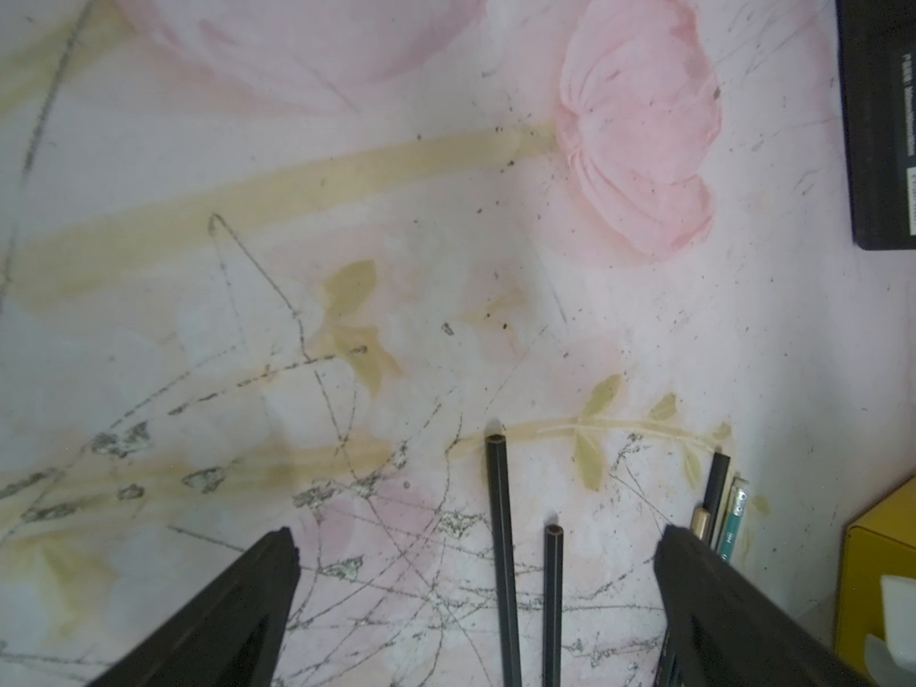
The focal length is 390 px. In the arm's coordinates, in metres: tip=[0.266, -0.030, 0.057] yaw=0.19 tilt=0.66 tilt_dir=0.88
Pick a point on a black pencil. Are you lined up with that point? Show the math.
Black pencil: at (494, 445)
Going straight down, the gripper lands at: (416, 488)
Gap right in the picture ≈ 0.026 m
Gap up in the picture ≈ 0.010 m
Picture right, in the arm's axes = (cos(yaw), sin(yaw)) = (cos(0.19), sin(0.19)) = (0.982, 0.189)
Picture up, in the arm's axes = (-sin(yaw), cos(yaw)) = (-0.189, 0.982)
Move = gap right * picture right + gap up * picture up = 0.026 * (0.982, 0.189) + 0.010 * (-0.189, 0.982) = (0.024, 0.015) m
New position = tip + move = (0.266, -0.030) + (0.024, 0.015) = (0.290, -0.015) m
Distance to move = sqrt(0.024^2 + 0.015^2) = 0.028 m
Lined up (within 0.02 m)? 0.028 >= 0.02, so no
